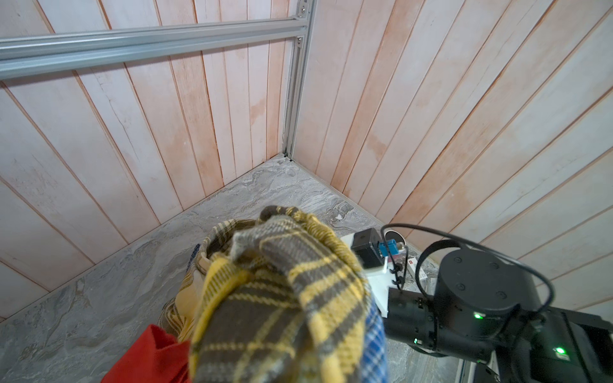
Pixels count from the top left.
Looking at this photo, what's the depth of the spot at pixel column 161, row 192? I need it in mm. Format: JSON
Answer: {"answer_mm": 526}
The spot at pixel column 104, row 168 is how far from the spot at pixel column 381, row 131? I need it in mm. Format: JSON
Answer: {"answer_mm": 637}
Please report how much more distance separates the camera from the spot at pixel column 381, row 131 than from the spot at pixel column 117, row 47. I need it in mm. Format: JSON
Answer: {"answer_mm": 279}
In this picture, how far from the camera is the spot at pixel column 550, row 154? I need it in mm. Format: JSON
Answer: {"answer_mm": 410}
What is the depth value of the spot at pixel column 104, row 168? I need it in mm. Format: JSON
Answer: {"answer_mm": 408}
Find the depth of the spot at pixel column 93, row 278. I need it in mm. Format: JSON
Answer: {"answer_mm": 448}
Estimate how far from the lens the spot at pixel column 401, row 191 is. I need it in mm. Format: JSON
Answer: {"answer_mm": 647}
